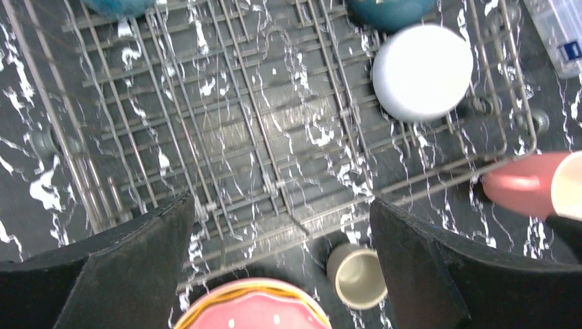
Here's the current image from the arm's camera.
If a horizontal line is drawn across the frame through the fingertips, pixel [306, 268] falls below it.
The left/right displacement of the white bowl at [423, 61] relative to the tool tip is 150 mm to the right.
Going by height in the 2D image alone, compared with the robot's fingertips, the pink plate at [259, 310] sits lower.
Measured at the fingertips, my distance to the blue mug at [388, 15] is 294 mm.
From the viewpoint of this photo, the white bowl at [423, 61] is 316 mm away.
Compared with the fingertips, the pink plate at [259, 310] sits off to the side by 25 mm to the left.
